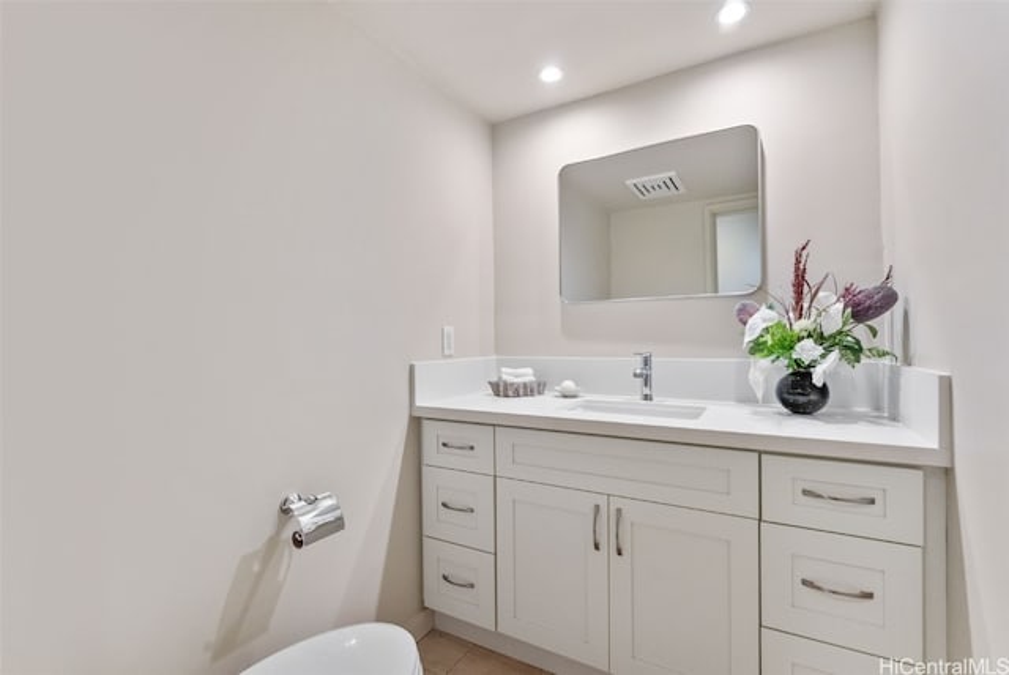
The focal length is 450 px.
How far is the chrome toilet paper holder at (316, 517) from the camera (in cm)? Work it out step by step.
Opposite edges: (291, 536), (344, 515)
True span ≈ 15.6 cm
Apparent span = √((344 − 291)² + (536 − 515)²) = 57 px
Distance = focal length × true span / apparent span = 450 × 15.6 / 57 = 123.2 cm
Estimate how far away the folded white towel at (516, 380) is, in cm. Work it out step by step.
Opposite edges: (501, 378), (536, 378)
True span ≈ 14.9 cm
Apparent span = 536 − 501 = 35 px
Distance = focal length × true span / apparent span = 450 × 14.9 / 35 = 191.6 cm
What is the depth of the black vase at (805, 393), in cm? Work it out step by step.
Opposite edges: (775, 392), (829, 392)
True span ≈ 16.9 cm
Apparent span = 829 − 775 = 54 px
Distance = focal length × true span / apparent span = 450 × 16.9 / 54 = 140.8 cm
